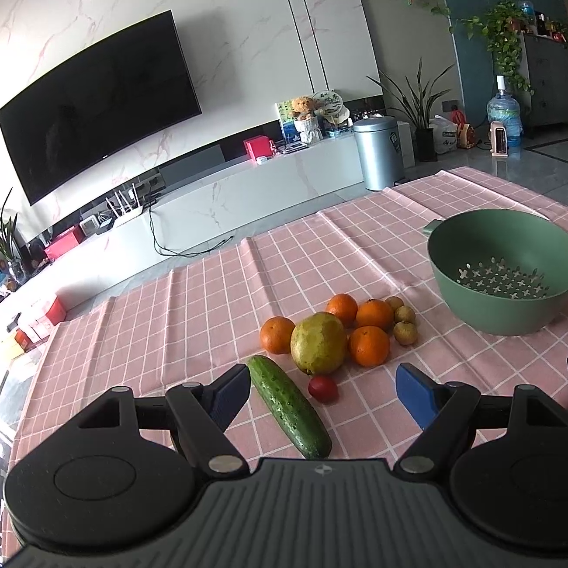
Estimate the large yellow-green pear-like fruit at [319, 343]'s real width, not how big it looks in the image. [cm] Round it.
roughly 6 centimeters
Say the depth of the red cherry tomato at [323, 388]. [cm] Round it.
33 centimeters, roughly.
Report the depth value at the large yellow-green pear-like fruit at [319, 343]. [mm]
Estimated at 340 millimeters.
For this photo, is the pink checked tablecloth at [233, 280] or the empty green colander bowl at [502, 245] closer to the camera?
The empty green colander bowl is closest.
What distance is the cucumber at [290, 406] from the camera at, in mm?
Somewhere near 303 millimeters.
